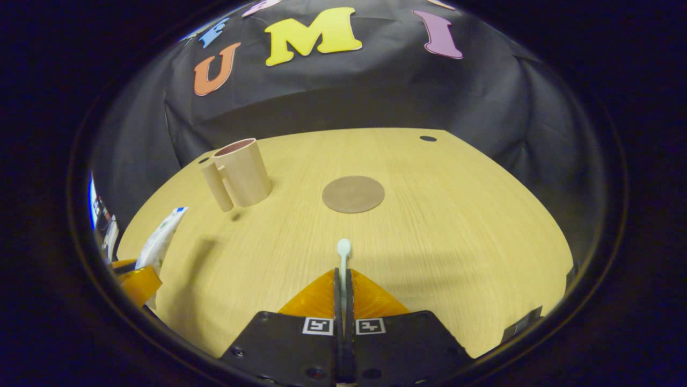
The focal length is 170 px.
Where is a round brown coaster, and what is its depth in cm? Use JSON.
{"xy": [352, 194], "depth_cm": 25.5}
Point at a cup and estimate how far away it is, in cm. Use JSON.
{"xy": [241, 172], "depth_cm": 20.9}
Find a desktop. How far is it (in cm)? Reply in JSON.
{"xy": [456, 225], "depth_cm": 18.7}
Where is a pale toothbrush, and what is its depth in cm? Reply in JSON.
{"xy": [342, 252], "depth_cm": 16.4}
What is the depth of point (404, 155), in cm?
37.6
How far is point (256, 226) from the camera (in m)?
0.21
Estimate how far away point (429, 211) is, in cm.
21.4
